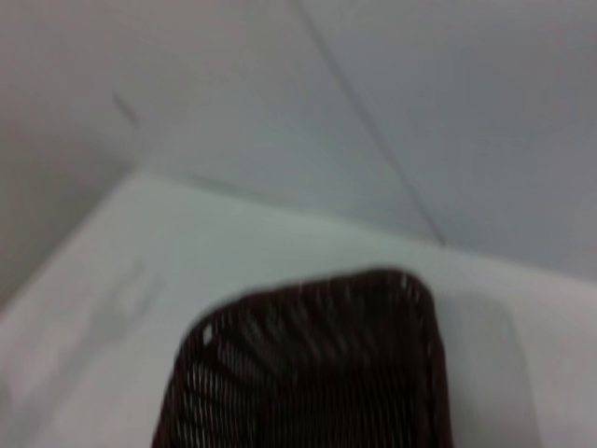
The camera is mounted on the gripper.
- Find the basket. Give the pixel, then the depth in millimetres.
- (x=309, y=372), 525 mm
